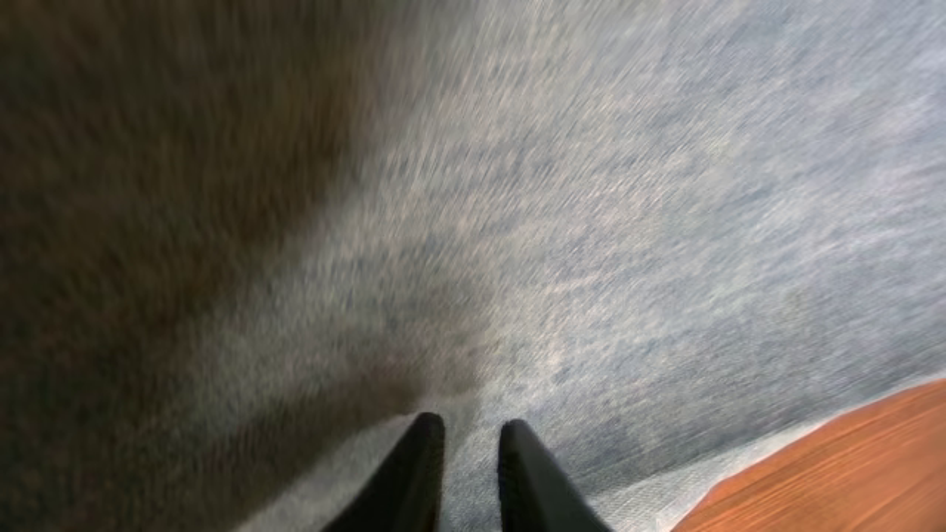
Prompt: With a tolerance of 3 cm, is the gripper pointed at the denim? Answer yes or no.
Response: no

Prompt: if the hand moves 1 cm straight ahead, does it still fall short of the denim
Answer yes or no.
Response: yes

